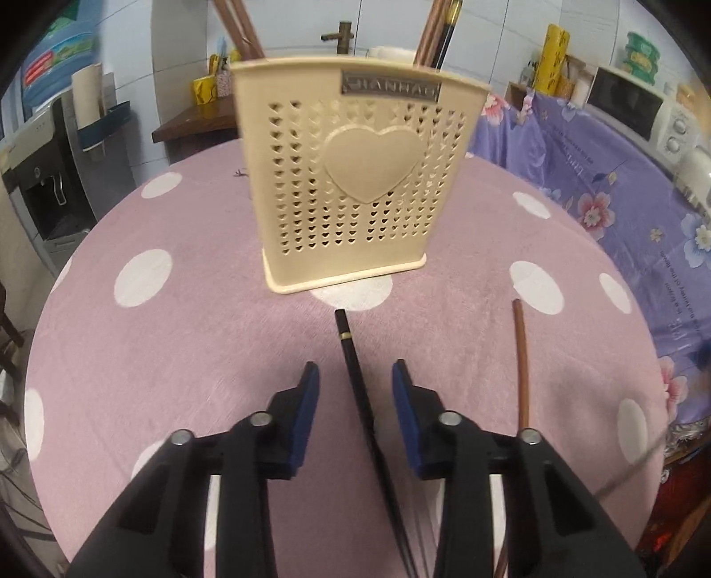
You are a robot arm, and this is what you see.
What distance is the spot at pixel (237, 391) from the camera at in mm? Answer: 146
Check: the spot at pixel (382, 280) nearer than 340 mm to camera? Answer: Yes
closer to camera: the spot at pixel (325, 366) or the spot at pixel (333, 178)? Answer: spot at pixel (333, 178)
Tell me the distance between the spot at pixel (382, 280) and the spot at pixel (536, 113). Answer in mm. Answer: 1053
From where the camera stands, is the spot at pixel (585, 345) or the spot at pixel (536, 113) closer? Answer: spot at pixel (585, 345)
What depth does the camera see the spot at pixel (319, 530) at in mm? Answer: 102
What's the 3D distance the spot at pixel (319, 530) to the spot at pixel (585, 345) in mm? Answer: 264
